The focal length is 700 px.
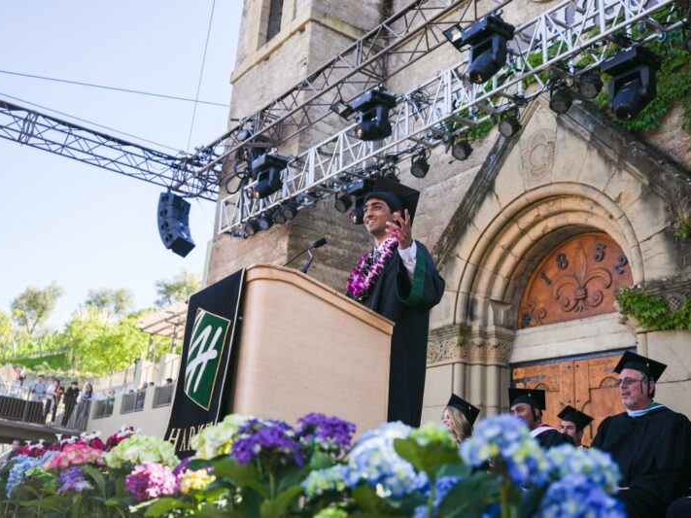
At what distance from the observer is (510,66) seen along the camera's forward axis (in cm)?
868

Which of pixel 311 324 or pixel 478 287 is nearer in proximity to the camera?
pixel 311 324

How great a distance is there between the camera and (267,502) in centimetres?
139

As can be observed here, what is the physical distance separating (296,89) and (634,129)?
6352mm

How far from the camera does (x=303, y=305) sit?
2.44 metres

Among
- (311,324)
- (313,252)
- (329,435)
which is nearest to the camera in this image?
(329,435)

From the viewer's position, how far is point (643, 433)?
4748mm

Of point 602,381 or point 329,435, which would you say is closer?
point 329,435

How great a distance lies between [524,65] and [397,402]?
6.83 meters

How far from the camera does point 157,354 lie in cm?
4486

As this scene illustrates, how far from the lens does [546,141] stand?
345 inches

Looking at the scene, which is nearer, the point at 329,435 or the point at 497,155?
the point at 329,435

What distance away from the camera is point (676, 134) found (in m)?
7.90

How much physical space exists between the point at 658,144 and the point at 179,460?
23.6ft

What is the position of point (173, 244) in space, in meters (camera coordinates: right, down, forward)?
(-3.68, -0.31, 14.94)

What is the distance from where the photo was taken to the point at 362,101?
9952 mm

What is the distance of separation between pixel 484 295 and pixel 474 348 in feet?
2.39

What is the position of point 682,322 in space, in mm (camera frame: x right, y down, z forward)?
(3215, 602, 6754)

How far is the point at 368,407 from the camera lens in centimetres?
248

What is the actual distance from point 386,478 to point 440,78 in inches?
351

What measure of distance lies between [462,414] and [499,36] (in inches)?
182

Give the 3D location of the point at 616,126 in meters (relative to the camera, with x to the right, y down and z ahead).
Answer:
(3.07, -1.50, 7.99)

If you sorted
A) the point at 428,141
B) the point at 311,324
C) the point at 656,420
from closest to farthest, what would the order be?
the point at 311,324 → the point at 656,420 → the point at 428,141
